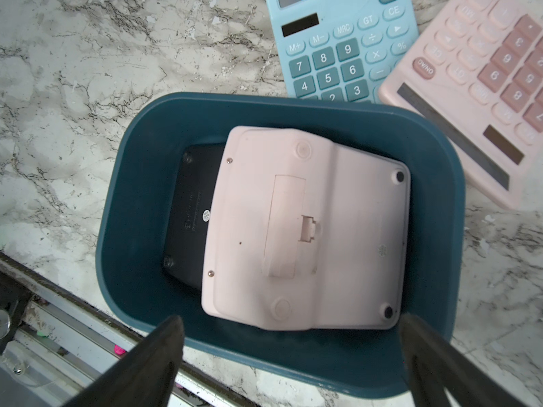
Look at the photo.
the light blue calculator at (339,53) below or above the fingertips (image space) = above
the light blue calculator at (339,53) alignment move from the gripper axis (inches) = 2 to the right, 4 up
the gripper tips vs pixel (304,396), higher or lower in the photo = higher
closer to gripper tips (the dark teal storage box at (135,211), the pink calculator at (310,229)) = pink calculator
